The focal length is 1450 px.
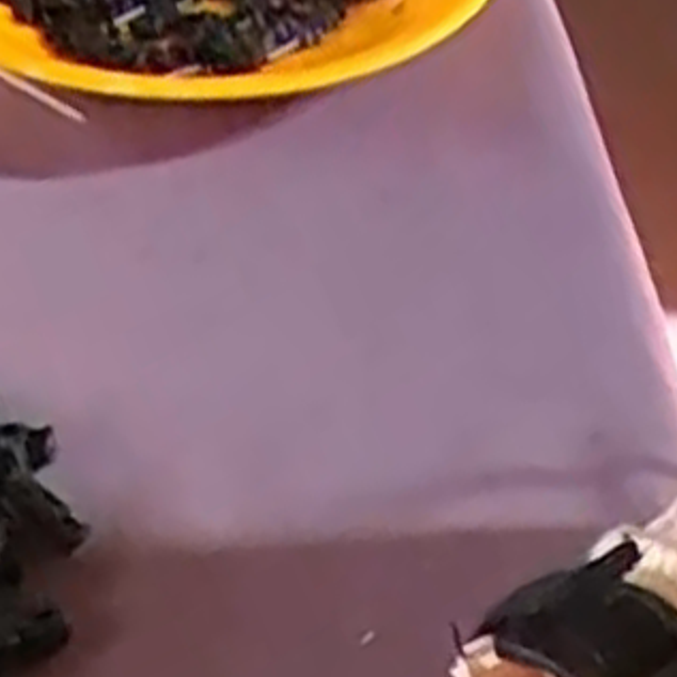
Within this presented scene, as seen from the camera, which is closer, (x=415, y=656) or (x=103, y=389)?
(x=415, y=656)

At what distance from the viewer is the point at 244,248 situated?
511mm

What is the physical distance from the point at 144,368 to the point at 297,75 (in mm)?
131

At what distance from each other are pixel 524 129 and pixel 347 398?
156mm

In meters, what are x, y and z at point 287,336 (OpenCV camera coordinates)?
(-0.017, -0.001, 0.486)

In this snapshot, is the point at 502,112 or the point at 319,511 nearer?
the point at 319,511

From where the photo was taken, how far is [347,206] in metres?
0.536

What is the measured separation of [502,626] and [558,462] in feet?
0.518

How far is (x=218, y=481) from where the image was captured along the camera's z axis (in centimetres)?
43.0

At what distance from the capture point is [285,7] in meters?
0.597

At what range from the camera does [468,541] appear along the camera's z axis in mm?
414

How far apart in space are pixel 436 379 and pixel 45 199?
0.148 m

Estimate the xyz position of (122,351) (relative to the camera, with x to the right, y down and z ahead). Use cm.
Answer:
(-6.9, 0.4, 46.0)

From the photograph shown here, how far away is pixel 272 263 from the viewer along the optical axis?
51.2 centimetres

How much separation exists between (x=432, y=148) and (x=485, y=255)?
6.2 cm

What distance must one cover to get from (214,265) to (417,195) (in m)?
0.085

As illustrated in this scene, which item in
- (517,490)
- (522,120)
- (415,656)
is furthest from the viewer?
(522,120)

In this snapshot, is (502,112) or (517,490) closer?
(517,490)

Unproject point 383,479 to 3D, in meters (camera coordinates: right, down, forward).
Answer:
(0.013, 0.042, 0.435)

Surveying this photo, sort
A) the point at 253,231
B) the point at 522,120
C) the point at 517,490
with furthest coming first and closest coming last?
the point at 522,120 > the point at 253,231 > the point at 517,490

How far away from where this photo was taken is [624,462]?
0.442 m

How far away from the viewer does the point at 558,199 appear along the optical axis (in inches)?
21.05

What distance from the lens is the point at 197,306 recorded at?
0.491m
